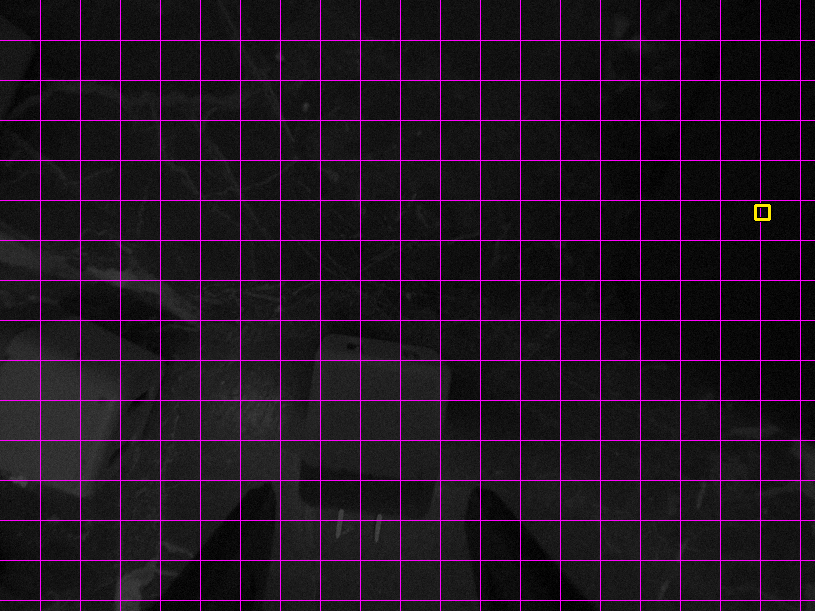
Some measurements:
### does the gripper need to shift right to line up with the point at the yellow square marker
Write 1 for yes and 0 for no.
1

